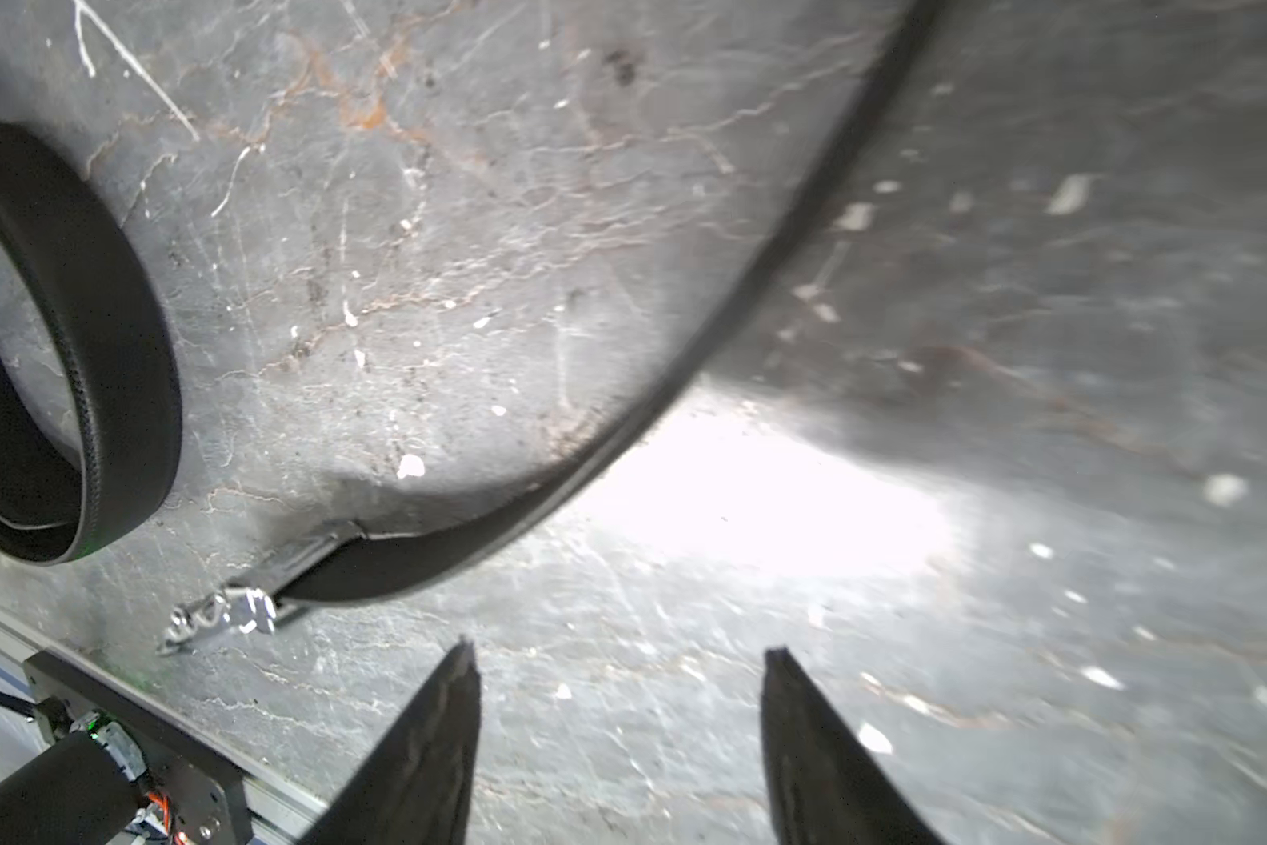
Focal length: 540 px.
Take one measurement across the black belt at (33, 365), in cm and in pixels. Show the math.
Actual size ≈ 17.6 cm
Opposite edges: (33, 137), (33, 562)
Apparent size = 562 − 137 = 425 px
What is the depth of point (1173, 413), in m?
0.106
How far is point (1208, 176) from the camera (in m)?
0.095
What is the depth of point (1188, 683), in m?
0.117
